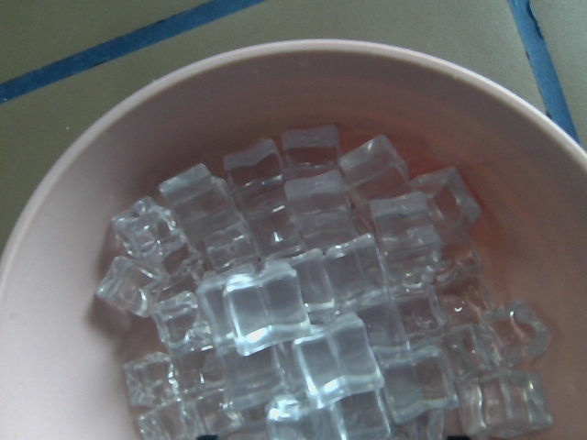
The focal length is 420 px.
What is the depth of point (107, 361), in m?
0.175
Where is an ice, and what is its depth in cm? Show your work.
Position in the image: (335, 357)
Endpoints: (323, 326), (347, 395)
Span in the image = sqrt((347 - 323)^2 + (395 - 326)^2) = 73 px
Physical span: about 2.6 cm
Depth = focal length * physical span / span in the image = 420 * 2.6 / 73 = 15.0 cm
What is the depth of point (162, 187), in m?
0.165
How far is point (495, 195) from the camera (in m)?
0.157
